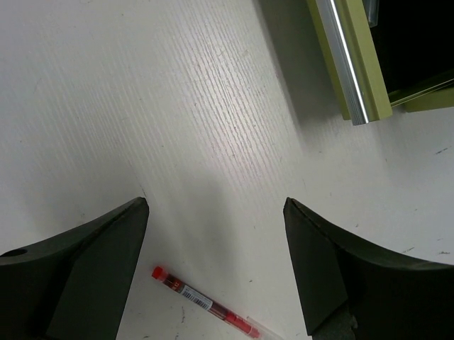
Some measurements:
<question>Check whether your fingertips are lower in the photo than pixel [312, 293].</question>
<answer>No.</answer>
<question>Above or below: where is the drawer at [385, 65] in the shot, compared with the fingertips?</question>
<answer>The drawer at [385, 65] appears above the fingertips in the shot.</answer>
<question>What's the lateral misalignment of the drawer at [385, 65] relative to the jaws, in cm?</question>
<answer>Something like 13.8 centimeters to the right.</answer>
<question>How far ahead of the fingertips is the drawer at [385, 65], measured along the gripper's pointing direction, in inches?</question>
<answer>It's 5.3 inches.</answer>
